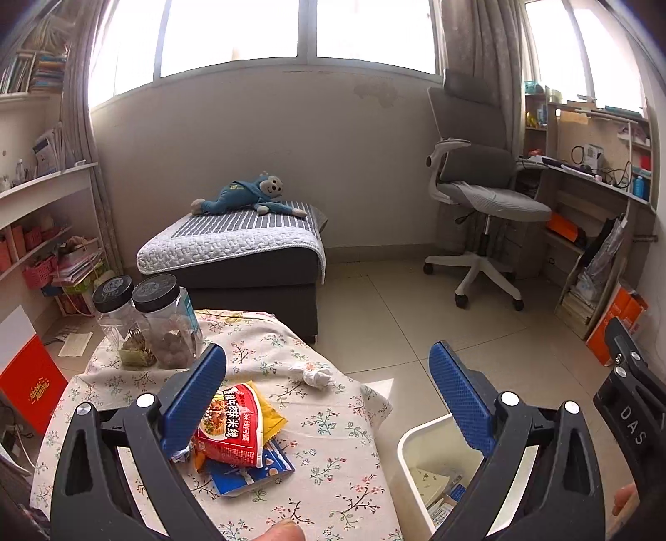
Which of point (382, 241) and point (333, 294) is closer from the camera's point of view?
point (333, 294)

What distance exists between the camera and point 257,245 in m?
0.648

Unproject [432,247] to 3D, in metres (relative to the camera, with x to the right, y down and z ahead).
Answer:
(0.628, -0.168, 1.455)

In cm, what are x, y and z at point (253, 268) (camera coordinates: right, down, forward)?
(-19.9, -1.9, 66.5)

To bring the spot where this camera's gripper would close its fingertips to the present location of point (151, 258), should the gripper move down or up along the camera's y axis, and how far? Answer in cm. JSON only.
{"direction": "up", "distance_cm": 8.6}

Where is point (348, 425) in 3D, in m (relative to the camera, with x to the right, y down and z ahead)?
(0.030, 0.217, 0.327)

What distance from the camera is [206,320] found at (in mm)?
516

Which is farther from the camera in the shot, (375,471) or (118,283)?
(118,283)

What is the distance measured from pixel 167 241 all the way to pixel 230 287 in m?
0.247

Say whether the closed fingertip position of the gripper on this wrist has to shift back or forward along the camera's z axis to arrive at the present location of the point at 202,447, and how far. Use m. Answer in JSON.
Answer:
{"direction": "forward", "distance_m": 0.105}

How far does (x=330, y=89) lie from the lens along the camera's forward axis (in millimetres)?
990

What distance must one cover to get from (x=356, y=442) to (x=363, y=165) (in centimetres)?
119.7

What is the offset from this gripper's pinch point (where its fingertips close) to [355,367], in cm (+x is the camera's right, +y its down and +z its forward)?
(8.7, 25.1, 63.3)

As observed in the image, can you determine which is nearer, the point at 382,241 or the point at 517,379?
the point at 517,379

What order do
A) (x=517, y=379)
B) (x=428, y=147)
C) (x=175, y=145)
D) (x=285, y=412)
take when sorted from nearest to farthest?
(x=285, y=412)
(x=517, y=379)
(x=175, y=145)
(x=428, y=147)

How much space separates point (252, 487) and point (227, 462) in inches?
1.74

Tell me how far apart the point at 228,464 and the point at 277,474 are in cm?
6.5

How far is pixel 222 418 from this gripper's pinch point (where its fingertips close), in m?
0.231

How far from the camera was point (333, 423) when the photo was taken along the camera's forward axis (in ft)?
1.084

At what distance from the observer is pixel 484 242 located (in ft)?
3.601

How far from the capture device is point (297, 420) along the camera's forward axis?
0.335 metres

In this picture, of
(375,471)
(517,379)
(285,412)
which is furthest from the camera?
(517,379)

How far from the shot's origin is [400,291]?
1.152 metres

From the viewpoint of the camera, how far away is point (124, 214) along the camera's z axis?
1057mm

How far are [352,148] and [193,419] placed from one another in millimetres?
1278

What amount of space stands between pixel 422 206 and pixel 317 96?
0.815 metres

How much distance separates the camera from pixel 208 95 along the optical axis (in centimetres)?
89.6
